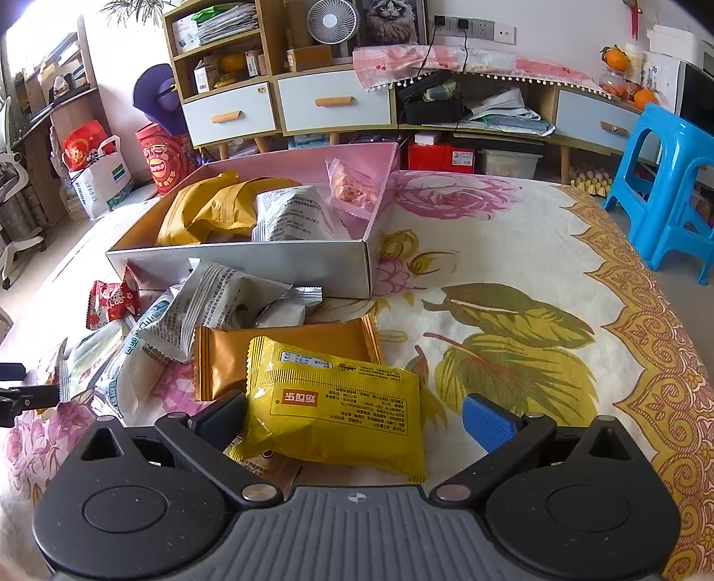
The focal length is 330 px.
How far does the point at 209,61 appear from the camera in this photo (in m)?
0.882

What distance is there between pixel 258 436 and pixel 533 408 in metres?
0.141

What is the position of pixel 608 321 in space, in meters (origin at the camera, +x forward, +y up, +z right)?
(0.191, -0.004, 0.181)

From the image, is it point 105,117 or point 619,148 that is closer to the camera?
point 619,148

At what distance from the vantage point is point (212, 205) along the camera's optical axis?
265 mm

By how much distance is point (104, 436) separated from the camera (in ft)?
0.219

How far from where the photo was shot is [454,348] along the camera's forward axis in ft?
0.637

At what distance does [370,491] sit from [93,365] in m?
0.251

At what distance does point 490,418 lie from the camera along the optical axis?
104 mm

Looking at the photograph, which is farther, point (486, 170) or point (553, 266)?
point (486, 170)

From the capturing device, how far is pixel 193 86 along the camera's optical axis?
0.936m

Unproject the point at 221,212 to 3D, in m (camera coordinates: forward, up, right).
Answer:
(0.265, 0.091, -0.121)

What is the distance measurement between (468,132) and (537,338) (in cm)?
98.6

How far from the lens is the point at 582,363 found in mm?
174

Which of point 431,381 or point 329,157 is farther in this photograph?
point 329,157

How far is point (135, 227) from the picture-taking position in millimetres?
278

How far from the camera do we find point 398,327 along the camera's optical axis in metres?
0.209

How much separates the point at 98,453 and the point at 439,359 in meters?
0.173

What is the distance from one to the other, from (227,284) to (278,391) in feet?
0.299

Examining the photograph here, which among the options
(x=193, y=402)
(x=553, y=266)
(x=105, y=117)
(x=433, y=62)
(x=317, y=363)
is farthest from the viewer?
(x=105, y=117)

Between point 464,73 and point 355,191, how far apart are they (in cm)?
90.7

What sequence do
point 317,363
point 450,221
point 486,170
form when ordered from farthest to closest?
point 486,170 → point 450,221 → point 317,363

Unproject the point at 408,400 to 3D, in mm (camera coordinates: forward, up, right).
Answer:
(134, -35, 21)
